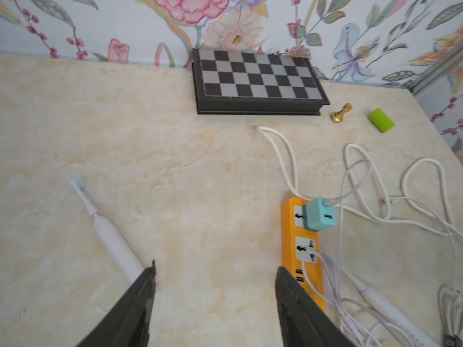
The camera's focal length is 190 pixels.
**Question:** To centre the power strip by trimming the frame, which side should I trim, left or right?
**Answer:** left

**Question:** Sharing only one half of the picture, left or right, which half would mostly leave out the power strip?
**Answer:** left

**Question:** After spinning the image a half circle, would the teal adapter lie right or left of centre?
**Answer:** left

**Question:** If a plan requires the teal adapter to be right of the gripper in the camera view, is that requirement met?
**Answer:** yes

